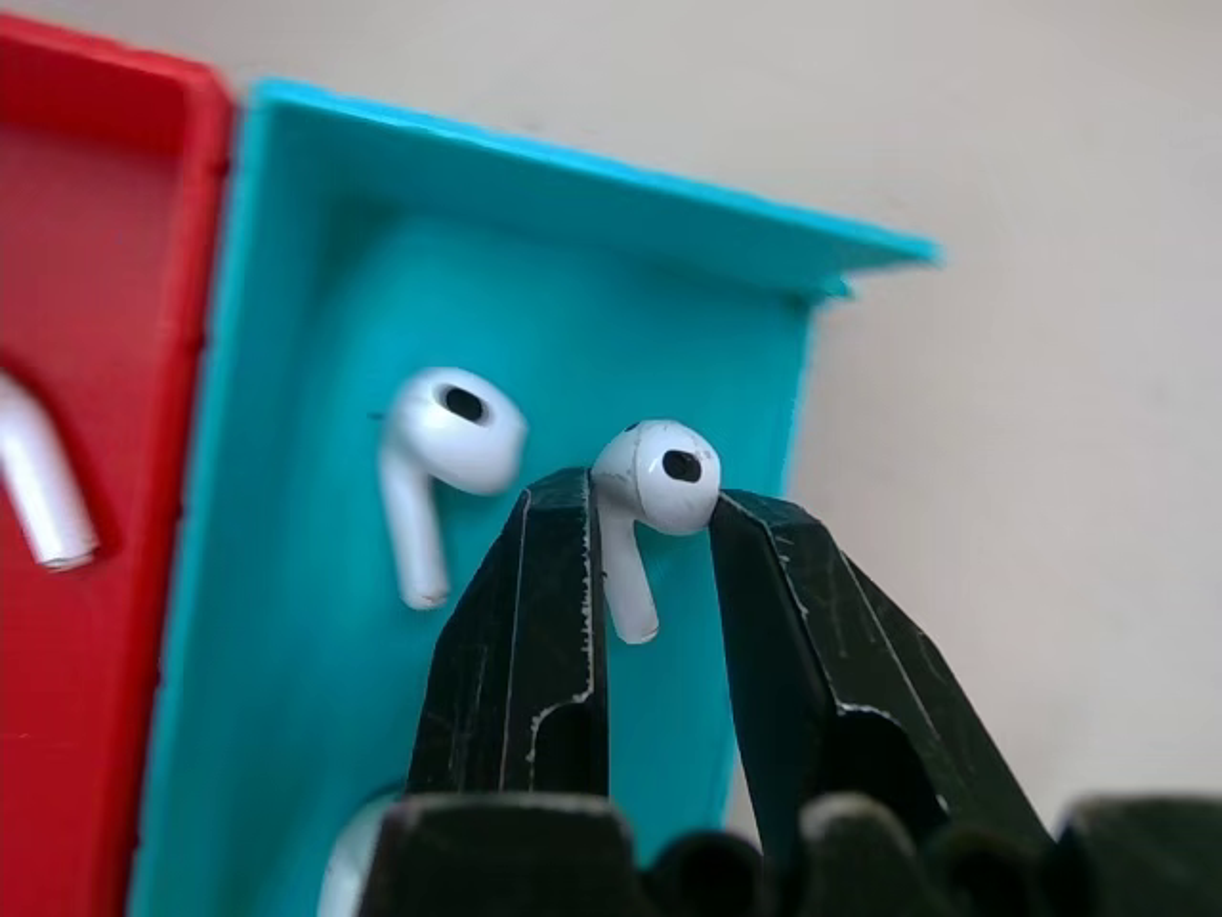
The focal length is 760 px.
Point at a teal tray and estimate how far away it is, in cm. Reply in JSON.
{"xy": [401, 239], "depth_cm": 9.5}
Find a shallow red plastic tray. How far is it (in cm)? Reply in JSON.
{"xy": [111, 128], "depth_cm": 8.7}
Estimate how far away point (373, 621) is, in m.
0.104
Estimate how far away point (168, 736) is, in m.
0.076
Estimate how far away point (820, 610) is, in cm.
7.0
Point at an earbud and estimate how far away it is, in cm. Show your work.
Location: (455, 430)
Endpoints: (393, 548), (486, 381)
Apparent span = sqrt((486 - 393)^2 + (548 - 381)^2) = 191 px
Real span ≈ 2.5 cm
Depth = focal length * real span / apparent span = 760 * 2.5 / 191 = 9.9 cm
